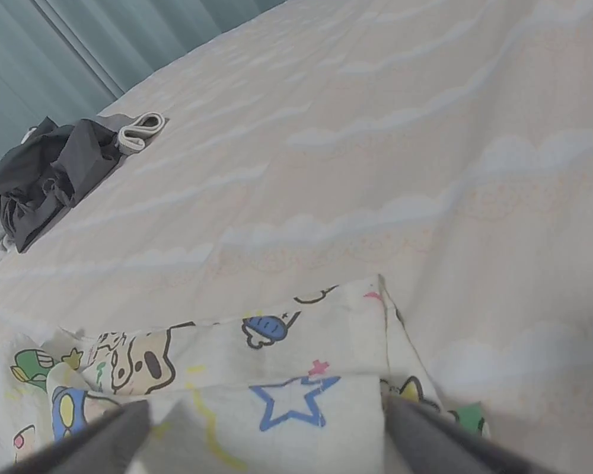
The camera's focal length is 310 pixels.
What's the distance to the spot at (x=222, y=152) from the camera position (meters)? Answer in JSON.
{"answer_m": 0.291}
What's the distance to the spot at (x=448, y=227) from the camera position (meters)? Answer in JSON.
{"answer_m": 0.124}
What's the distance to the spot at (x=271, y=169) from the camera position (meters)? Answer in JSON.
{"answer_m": 0.218}
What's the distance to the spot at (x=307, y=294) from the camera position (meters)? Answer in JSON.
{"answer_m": 0.138}
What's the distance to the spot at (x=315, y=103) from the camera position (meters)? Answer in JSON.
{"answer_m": 0.250}
